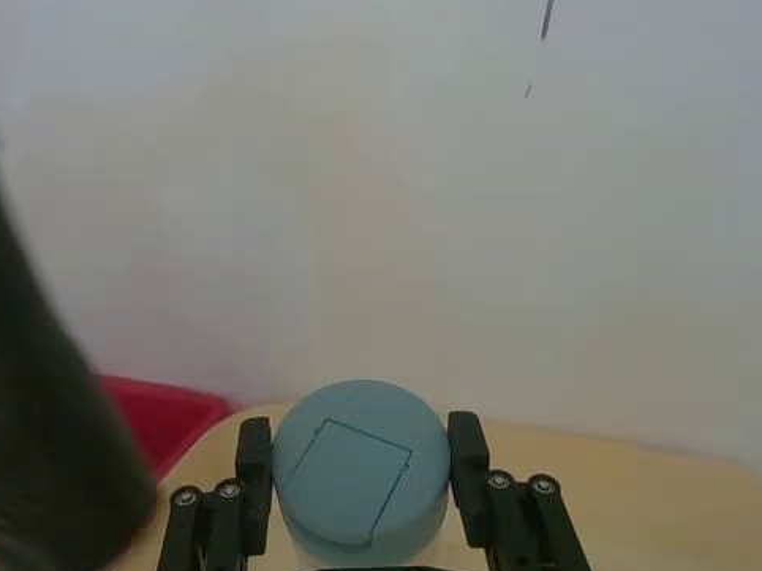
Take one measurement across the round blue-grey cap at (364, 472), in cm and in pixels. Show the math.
True size ≈ 4.5 cm
Opposite edges: (274, 472), (449, 472)
Size in pixels = 449 − 274 = 175 px
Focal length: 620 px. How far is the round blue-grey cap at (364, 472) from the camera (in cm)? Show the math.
Distance from the camera = focal length × true size / size in pixels = 620 × 4.5 / 175 = 15.9 cm
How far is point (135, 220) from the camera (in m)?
0.437
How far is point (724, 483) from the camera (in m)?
0.325
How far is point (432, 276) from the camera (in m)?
0.361
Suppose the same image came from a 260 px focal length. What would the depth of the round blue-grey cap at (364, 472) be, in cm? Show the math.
Distance from the camera = focal length × true size / size in pixels = 260 × 4.5 / 175 = 6.7 cm
